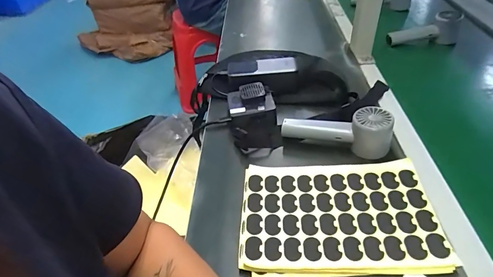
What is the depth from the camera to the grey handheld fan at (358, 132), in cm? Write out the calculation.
Edges: (284, 119), (391, 140)
Actual size across the view ≈ 16.3 cm
Apparent size = √((391 − 284)² + (140 − 119)²) = 109 px
Focal length ≈ 330 px
Distance = focal length × actual size ÷ apparent size = 330 × 16.3 ÷ 109 = 49.3 cm
